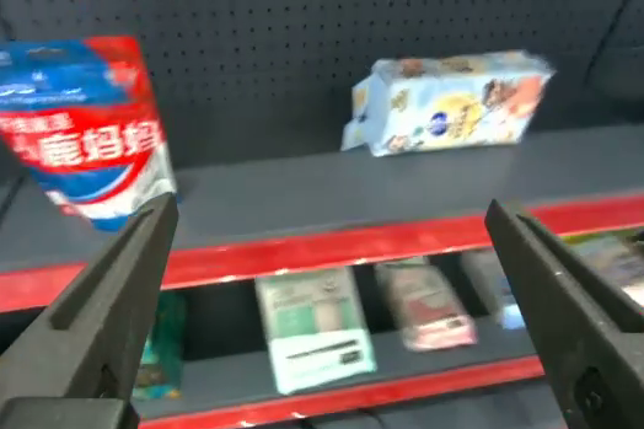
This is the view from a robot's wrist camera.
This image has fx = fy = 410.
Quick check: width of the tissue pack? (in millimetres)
approx. 109 millimeters
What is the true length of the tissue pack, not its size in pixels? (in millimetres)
approx. 237 millimeters
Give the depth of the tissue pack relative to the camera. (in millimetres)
approx. 479 millimeters
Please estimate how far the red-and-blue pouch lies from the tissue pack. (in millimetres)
approx. 401 millimeters
